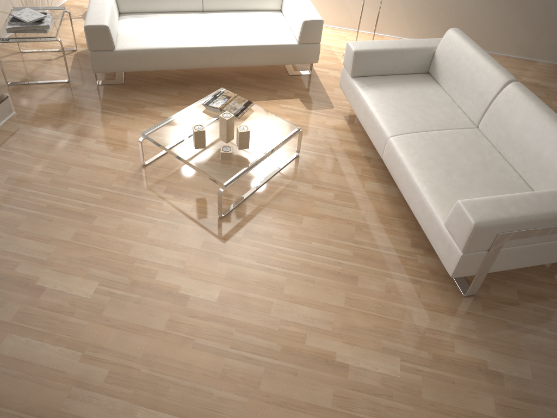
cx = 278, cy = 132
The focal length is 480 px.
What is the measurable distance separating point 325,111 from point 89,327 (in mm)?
2242

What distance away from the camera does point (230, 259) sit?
8.39 feet

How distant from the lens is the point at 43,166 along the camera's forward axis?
3.01 meters

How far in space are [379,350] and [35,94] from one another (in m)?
3.00

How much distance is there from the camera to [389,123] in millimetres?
2989

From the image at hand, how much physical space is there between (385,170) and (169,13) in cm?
220

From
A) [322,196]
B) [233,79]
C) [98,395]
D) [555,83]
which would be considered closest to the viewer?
[98,395]

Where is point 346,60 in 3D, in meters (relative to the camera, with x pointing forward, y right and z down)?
(3.46, 0.50, -0.52)

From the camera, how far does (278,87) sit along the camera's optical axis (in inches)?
156

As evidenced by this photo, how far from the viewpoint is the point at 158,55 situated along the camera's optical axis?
11.7 feet

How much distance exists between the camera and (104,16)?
3.46m

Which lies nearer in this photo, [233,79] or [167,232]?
[167,232]

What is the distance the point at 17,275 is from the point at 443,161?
7.68ft

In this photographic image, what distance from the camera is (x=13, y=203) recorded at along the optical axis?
2.76 metres

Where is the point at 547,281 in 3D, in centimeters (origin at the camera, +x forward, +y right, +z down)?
(260, 147, 81)

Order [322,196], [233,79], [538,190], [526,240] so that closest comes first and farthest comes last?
1. [526,240]
2. [538,190]
3. [322,196]
4. [233,79]

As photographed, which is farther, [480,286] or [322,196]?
[322,196]

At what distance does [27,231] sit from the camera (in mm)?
2606

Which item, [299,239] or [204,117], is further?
[204,117]

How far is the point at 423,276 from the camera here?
2.56m

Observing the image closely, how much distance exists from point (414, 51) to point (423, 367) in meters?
2.10

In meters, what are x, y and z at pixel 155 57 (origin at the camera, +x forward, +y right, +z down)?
(3.58, -0.92, -0.56)

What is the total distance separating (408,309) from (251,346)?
0.81 meters
